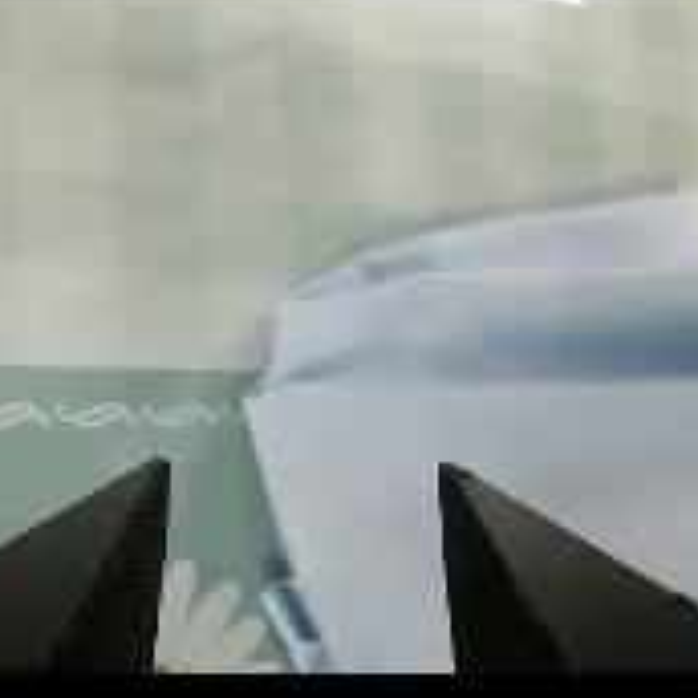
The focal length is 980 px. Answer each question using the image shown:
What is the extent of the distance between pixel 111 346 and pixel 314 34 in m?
0.179

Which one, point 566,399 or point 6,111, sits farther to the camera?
point 566,399

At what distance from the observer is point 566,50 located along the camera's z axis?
1.748 ft

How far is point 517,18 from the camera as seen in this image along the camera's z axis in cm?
51.7

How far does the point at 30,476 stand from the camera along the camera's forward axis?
1.168 feet

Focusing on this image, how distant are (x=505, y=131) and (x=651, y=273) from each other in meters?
0.115

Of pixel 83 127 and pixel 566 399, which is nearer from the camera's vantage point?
pixel 83 127

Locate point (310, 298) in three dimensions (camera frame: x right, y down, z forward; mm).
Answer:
(-17, -22, 429)

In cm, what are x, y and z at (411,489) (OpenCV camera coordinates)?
(2.8, 6.3, 44.1)

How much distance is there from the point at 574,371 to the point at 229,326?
18.9 centimetres

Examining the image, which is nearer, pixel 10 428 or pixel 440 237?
pixel 10 428

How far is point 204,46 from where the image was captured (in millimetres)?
422

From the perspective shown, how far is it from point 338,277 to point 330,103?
83 mm

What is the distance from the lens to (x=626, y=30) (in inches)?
21.95

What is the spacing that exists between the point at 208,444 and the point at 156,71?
0.159 m

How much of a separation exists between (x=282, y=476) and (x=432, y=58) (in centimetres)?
22.3

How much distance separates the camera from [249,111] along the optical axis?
42.8 cm

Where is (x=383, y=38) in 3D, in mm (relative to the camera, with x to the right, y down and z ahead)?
(17, -150, 472)

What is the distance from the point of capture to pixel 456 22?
1.627 feet

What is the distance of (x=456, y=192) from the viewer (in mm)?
481

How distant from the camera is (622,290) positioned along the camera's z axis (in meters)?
0.521
